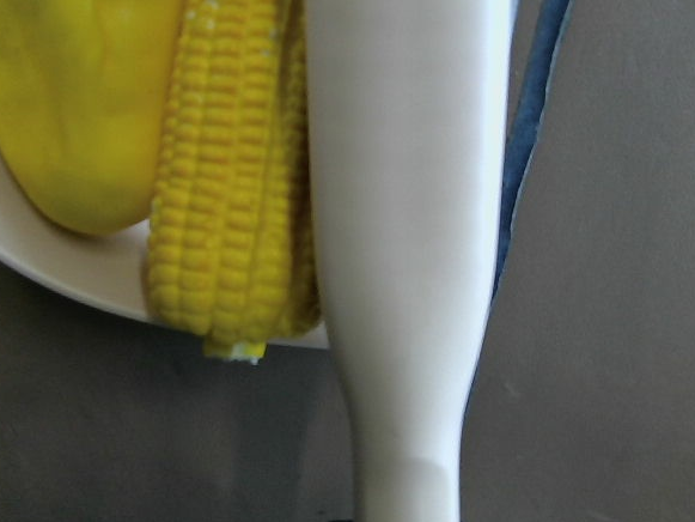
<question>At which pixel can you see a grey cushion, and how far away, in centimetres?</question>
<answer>Not in the image</answer>
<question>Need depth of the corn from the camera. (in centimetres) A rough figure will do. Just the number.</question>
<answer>13</answer>
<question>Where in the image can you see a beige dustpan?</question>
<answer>No beige dustpan visible</answer>
